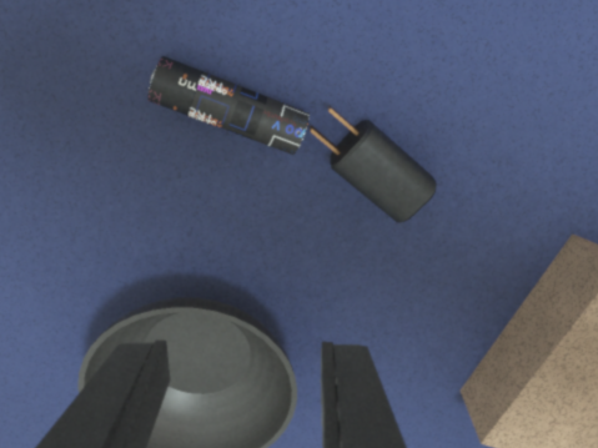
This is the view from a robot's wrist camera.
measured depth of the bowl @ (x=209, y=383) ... 0.341 m
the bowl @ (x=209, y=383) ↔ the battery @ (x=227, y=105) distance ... 0.178 m
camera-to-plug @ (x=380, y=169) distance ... 0.258 m
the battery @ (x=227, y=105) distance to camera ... 0.246 m
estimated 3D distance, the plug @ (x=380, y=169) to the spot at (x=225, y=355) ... 0.149 m
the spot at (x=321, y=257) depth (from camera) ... 0.307 m
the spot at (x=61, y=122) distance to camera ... 0.268 m
